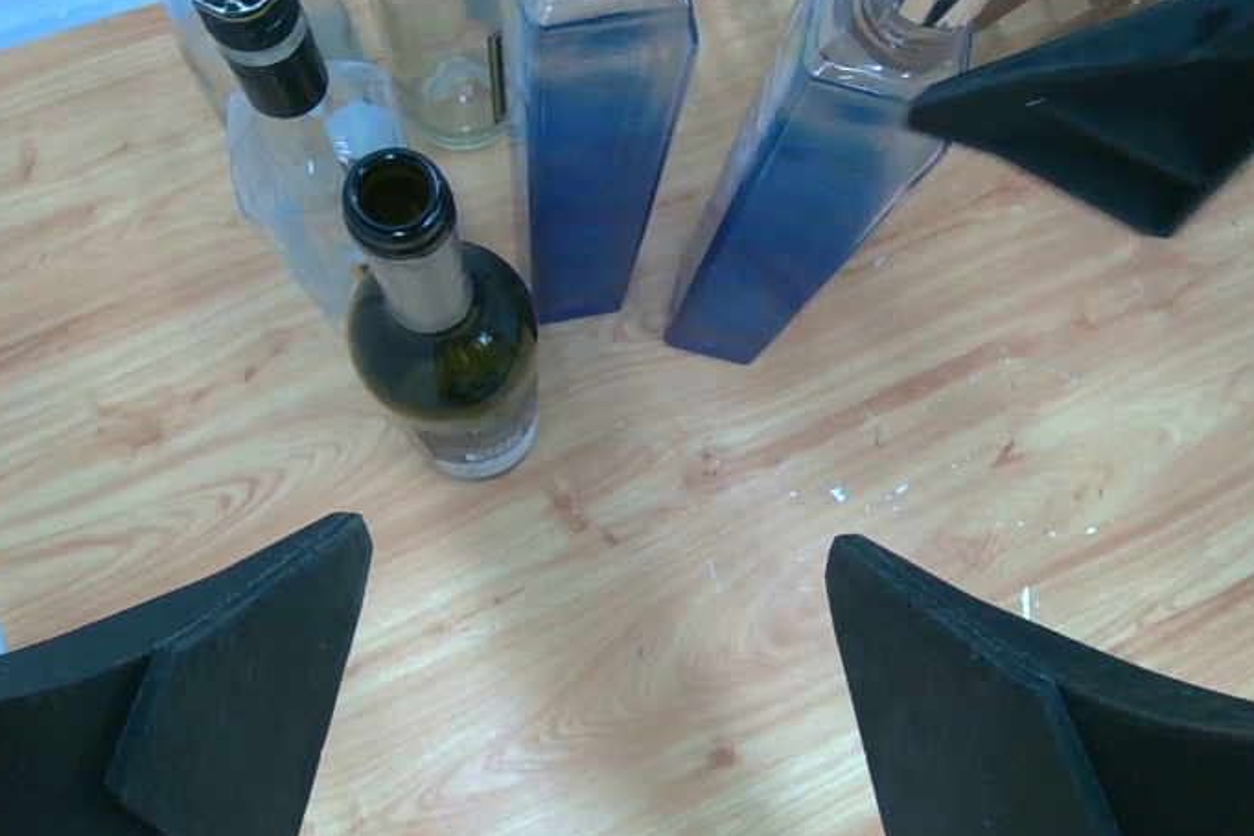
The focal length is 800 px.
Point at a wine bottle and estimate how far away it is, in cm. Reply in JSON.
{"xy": [439, 330], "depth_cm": 27.0}
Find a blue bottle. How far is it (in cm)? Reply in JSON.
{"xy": [603, 43], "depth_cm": 25.2}
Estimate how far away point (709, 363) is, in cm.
50.5
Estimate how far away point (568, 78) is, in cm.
26.6
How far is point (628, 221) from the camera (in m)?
0.382
